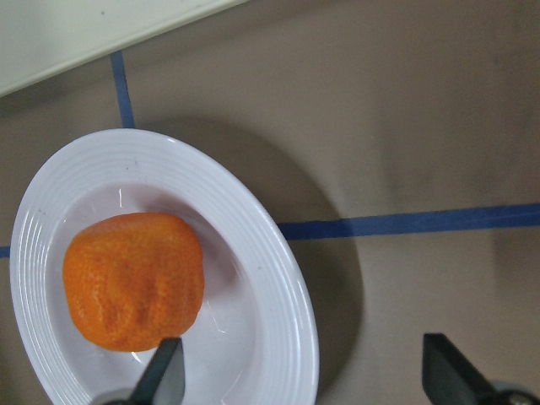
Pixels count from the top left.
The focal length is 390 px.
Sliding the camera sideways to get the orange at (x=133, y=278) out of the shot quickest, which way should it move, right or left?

Right.

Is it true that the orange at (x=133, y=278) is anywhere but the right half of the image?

Yes.

